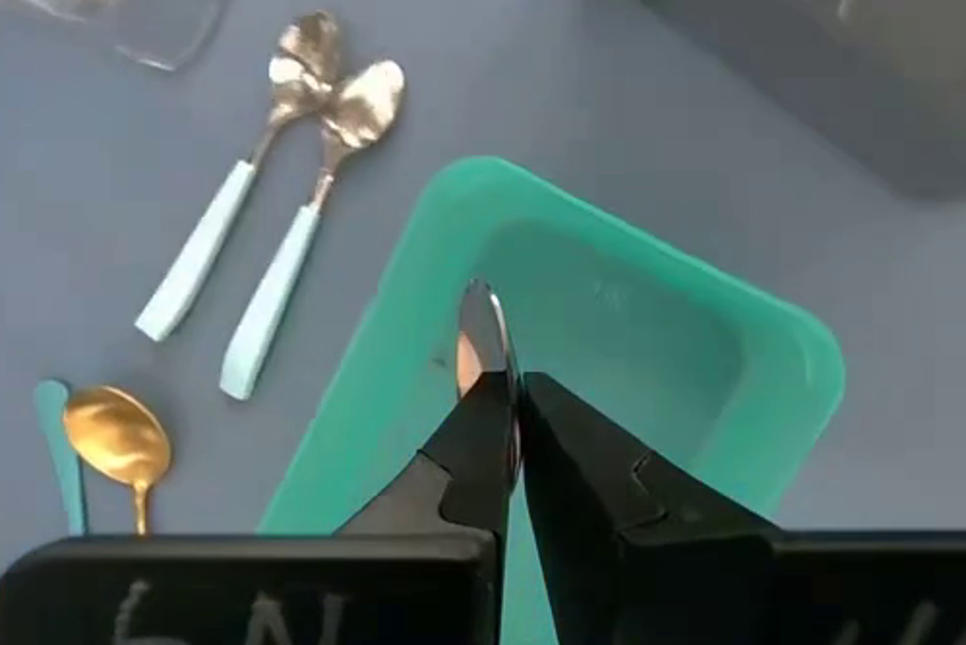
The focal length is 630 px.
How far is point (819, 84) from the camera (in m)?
0.219
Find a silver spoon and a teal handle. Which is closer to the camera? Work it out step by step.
Silver spoon: pixel (364, 101), depth ~ 25.7 cm
Teal handle: pixel (51, 392), depth ~ 29.9 cm
Compare the depths: 25.7 < 29.9
Answer: silver spoon
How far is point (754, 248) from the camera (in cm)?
22.7
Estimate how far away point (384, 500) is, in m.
0.064
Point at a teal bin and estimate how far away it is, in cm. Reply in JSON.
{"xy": [709, 367], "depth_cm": 23.1}
